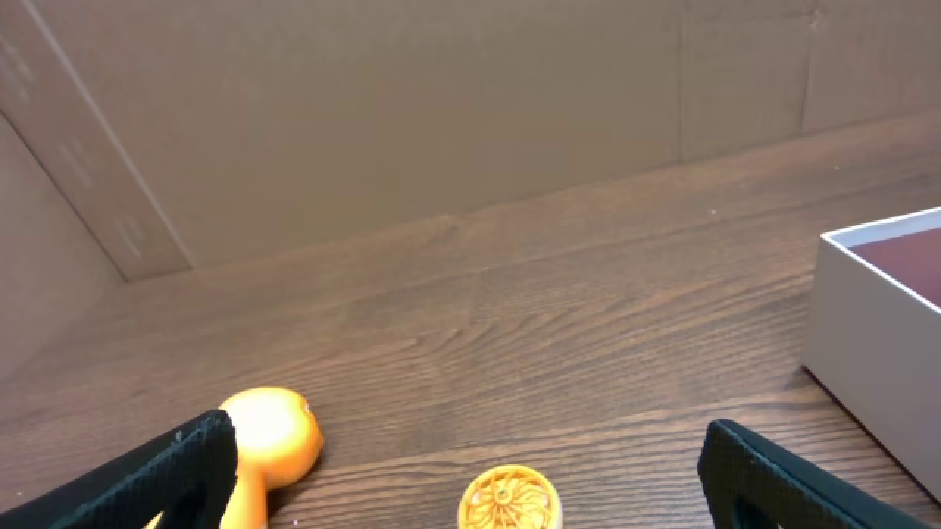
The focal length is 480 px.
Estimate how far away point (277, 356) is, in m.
0.427
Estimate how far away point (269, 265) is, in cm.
60.2
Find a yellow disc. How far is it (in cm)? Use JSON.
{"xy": [510, 497], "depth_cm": 23.7}
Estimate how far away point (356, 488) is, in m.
0.290
